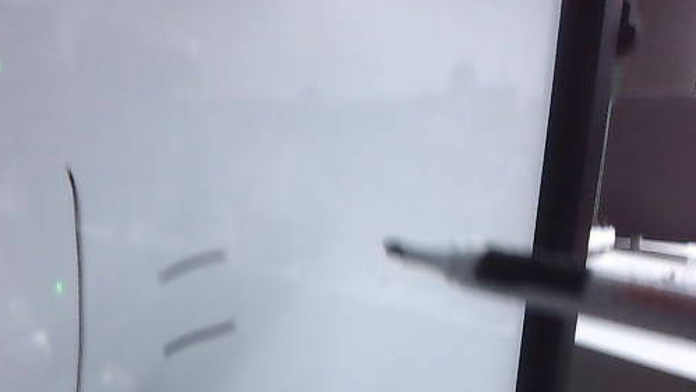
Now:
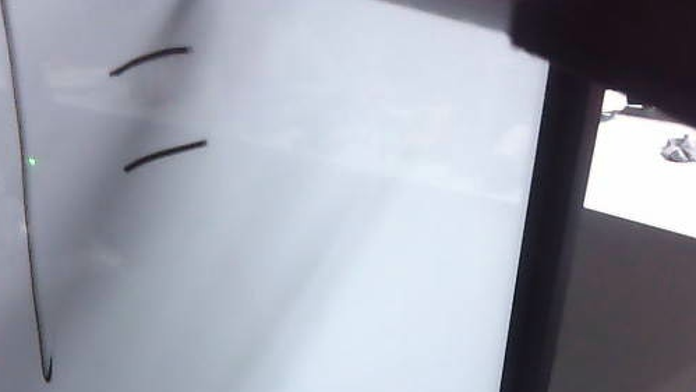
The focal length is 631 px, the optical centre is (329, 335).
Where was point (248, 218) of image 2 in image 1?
[266, 382]
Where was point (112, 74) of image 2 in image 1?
[161, 278]
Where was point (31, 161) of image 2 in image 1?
[88, 348]
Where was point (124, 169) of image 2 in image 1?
[165, 353]
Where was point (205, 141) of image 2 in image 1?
[233, 323]
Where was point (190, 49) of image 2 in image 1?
[224, 255]
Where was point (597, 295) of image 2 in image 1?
out of view
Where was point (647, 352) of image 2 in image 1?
out of view
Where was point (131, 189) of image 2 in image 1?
[168, 365]
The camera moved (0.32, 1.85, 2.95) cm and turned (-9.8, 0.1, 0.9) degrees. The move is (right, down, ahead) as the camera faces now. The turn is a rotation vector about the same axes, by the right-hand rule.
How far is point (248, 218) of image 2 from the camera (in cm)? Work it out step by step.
Same point in image 1: (266, 382)
Lens distortion: small
Without the rotation = (266, 382) rotated by (9.8, -0.1, -0.9) degrees = (265, 275)
Disparity in y = 275 − 218 = 57 px
Pixels from centre = 275 − 335 = -60 px
Depth = (focal length × move down − pixels from centre × move ahead) / disparity = (631 × 1.85 − (-60) × 2.95) / 57 = (1167.35 − (-177)) / 57 = 1344.35 / 57 = 23.6 cm
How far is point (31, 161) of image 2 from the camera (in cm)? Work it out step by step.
Same point in image 1: (88, 348)
Lens distortion: small
Without the rotation = (88, 348) rotated by (9.8, -0.1, -0.9) degrees = (84, 243)
Disparity in y = 243 − 161 = 82 px
Pixels from centre = 243 − 335 = -92 px
Depth = (focal length × move down − pixels from centre × move ahead) / disparity = (631 × 1.85 − (-92) × 2.95) / 82 = (1167.35 − (-271.4)) / 82 = 1438.75 / 82 = 17.5 cm
